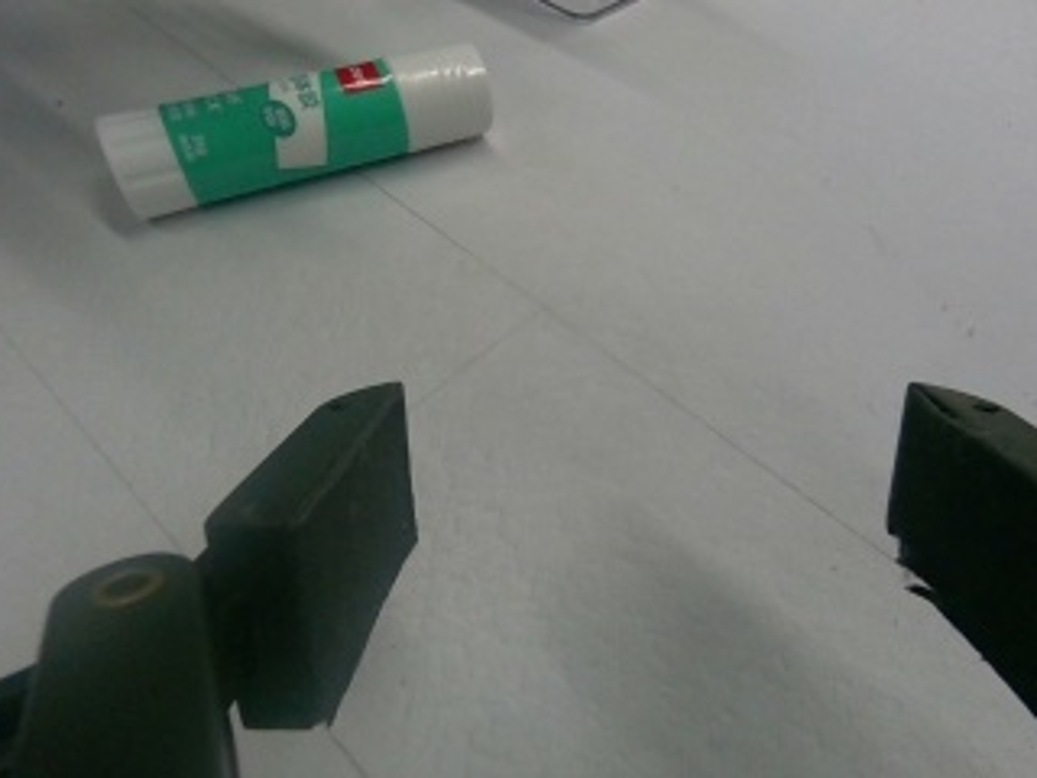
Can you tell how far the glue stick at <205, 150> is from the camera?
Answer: 0.173 m
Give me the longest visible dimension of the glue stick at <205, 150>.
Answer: 0.096 m
